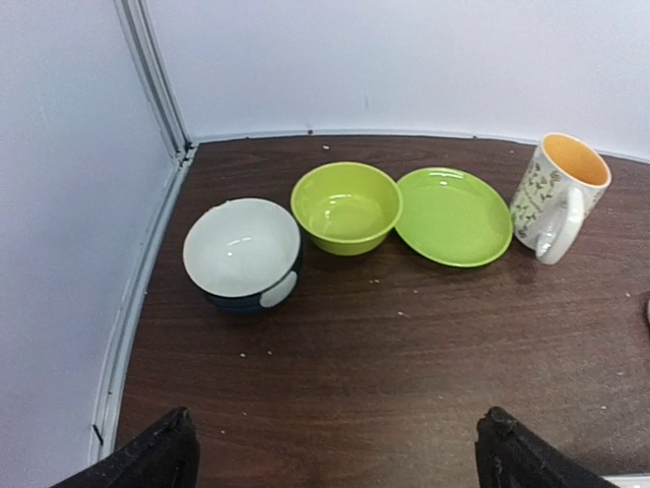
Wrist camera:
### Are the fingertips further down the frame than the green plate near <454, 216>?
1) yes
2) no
1)

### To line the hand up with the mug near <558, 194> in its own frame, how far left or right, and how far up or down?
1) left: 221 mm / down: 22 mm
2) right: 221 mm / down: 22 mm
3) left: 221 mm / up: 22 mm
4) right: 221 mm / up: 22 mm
4)

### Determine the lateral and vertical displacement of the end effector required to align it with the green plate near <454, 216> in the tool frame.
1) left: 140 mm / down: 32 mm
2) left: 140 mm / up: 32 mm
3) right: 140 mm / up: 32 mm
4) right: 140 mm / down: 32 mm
4)

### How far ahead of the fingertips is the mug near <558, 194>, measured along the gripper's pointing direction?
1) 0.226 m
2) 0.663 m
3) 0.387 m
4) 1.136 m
1)

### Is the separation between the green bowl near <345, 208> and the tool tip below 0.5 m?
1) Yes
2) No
1)

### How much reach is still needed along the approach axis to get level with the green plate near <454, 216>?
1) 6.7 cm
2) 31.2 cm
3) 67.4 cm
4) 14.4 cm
2)

